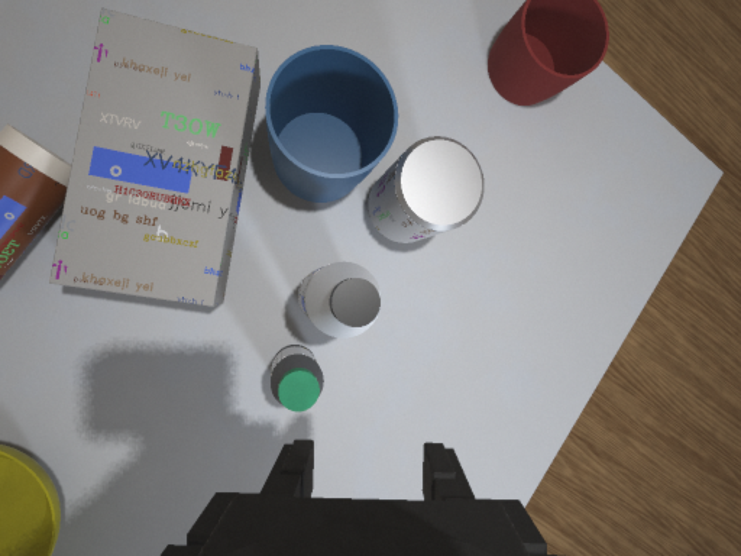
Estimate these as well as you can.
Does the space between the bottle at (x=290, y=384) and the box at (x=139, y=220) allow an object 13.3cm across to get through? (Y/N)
N
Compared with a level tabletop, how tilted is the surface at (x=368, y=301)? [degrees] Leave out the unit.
0
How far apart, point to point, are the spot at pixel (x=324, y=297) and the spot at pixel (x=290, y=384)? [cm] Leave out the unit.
7.9
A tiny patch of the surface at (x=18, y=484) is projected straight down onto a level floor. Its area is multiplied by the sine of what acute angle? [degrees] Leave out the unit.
90
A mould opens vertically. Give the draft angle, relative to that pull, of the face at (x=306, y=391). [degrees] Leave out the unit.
90
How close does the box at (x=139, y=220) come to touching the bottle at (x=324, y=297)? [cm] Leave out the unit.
6.6
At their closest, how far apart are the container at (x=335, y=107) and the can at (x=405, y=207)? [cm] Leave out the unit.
1.1
